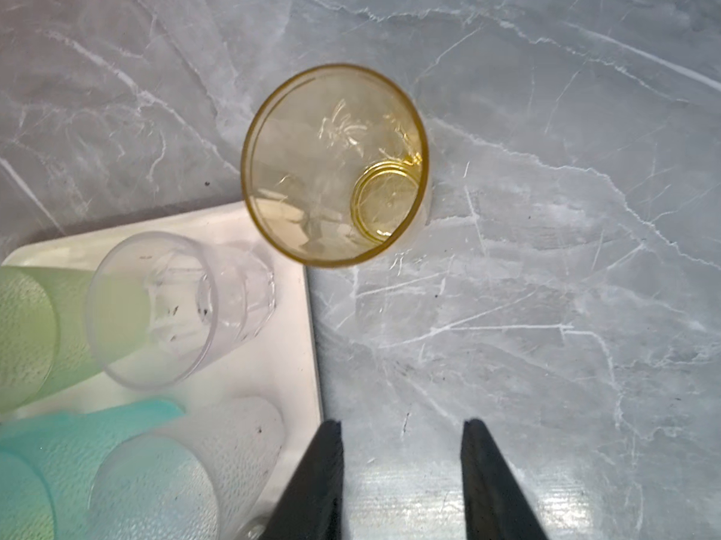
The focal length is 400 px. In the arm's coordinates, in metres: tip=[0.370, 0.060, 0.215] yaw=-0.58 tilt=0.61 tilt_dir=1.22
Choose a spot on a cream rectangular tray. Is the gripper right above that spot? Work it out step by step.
Cream rectangular tray: at (272, 370)
Where the gripper would land: (448, 322)
Gap right in the picture ≈ -0.133 m
Gap up in the picture ≈ -0.036 m
Picture right, in the arm's axes = (cos(yaw), sin(yaw)) = (cos(-0.58), sin(-0.58)) = (0.836, -0.548)
Picture up, in the arm's axes = (-sin(yaw), cos(yaw)) = (0.548, 0.836)
Move = gap right · picture right + gap up · picture up = -0.133 · (0.836, -0.548) + (-0.036) · (0.548, 0.836) = (-0.131, 0.043) m
Target = tip + move = (0.370, 0.060) + (-0.131, 0.043) = (0.239, 0.103) m
Length of the move = √((-0.131)² + 0.043²) = 0.138 m
Lined up (within 0.02 m)? 0.138 ≥ 0.02, so no
